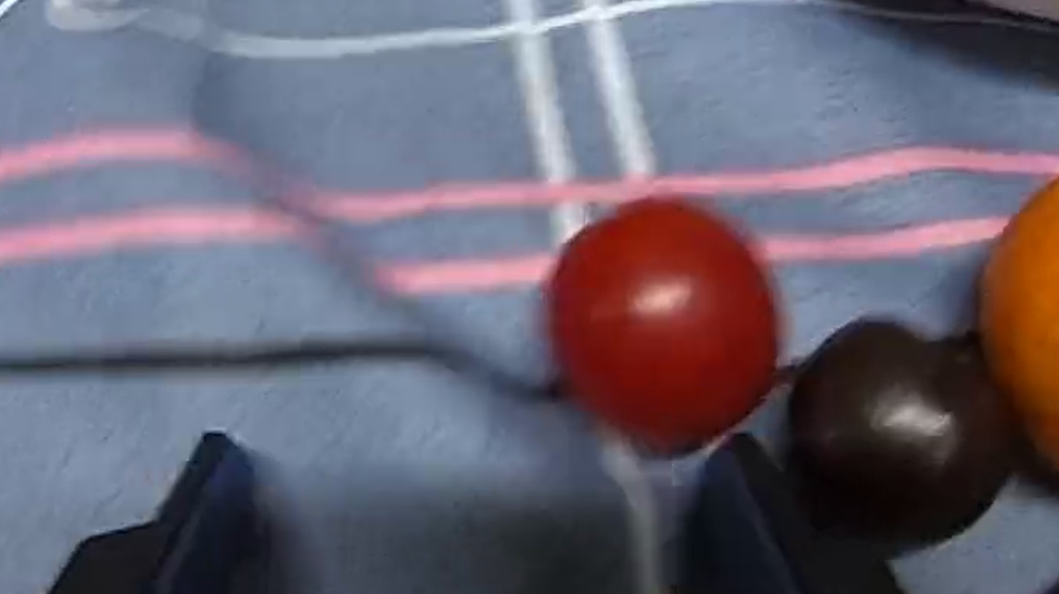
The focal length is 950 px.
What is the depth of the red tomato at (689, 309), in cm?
11.9
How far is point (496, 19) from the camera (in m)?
0.172
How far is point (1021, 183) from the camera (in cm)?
14.8
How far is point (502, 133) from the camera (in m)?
0.157
